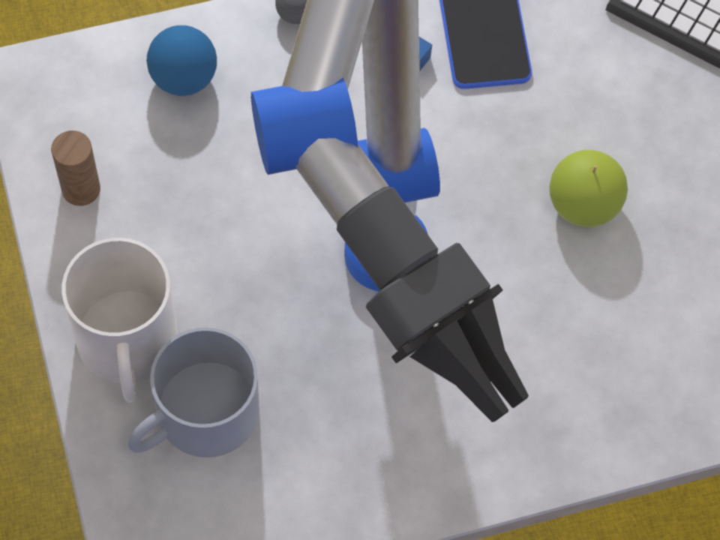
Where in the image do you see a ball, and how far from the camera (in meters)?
[181,60], 1.682 meters

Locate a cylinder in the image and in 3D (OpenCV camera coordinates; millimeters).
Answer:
[76,167], at (-253, -91, 1616)

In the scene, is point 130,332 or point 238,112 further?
point 238,112

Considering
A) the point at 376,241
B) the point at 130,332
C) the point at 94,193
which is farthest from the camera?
the point at 94,193

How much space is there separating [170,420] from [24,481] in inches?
41.46

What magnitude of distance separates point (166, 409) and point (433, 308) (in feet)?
1.483

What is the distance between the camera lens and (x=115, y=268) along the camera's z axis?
1598mm

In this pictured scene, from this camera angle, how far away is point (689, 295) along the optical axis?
1667 mm

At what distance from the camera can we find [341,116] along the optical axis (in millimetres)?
1231

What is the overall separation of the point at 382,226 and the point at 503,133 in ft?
1.752

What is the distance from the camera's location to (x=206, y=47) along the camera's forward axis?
1695 mm

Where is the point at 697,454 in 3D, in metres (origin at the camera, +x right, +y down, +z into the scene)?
(0.299, 0.163, 1.604)

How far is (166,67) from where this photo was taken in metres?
1.685

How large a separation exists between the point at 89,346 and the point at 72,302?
0.047 metres

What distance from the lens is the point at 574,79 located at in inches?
69.24

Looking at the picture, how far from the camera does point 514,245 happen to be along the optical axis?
1683 mm

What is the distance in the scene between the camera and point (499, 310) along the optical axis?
1655mm

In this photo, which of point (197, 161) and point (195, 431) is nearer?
point (195, 431)

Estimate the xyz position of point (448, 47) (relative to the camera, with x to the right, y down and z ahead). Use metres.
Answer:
(0.086, -0.216, 1.761)
